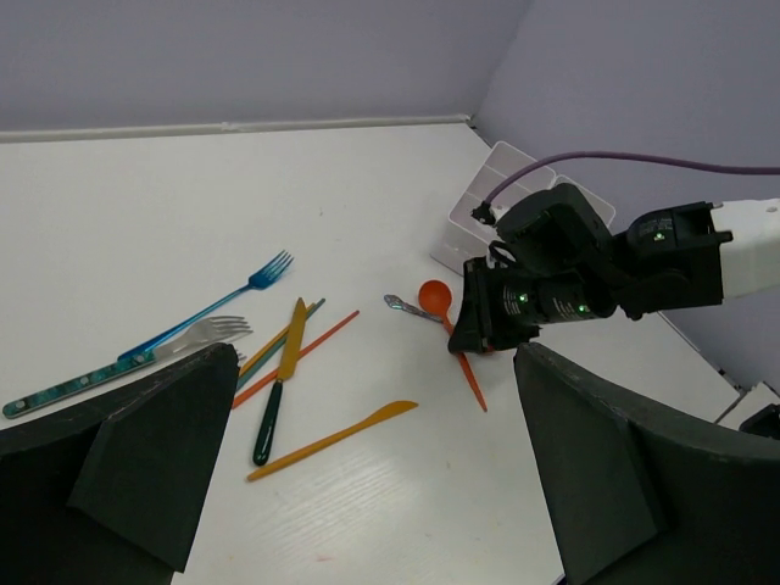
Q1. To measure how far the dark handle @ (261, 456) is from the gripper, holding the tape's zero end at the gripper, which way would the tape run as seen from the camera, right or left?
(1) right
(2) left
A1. 2

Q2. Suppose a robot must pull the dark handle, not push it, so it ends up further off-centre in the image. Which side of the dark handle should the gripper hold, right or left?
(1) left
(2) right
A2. 1

